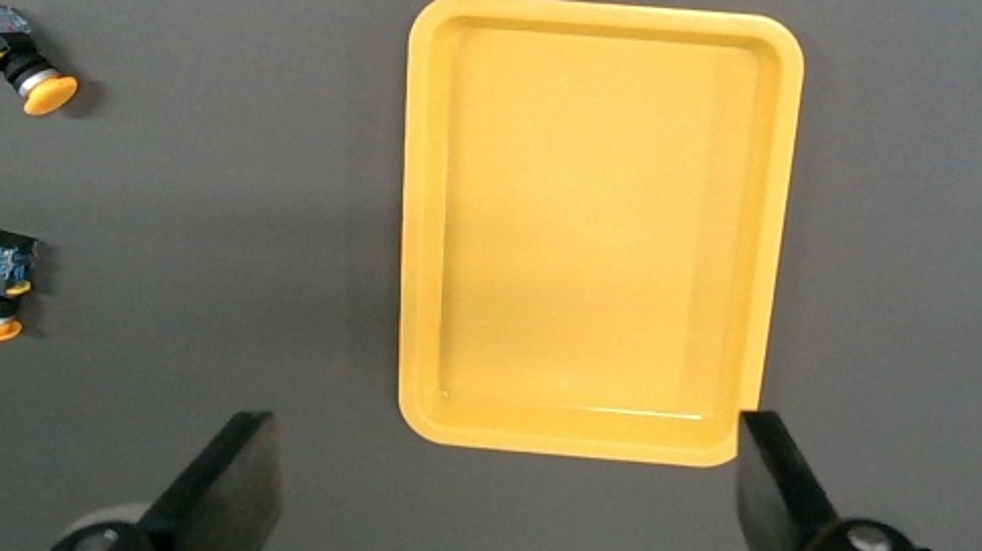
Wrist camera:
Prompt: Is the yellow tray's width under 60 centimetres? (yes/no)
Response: yes

